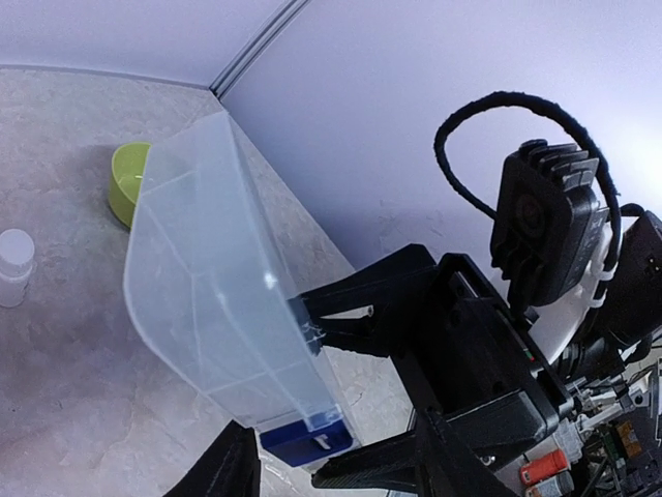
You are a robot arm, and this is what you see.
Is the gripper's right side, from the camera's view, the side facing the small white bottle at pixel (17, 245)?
no
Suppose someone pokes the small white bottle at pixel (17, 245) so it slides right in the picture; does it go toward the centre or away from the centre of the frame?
toward the centre
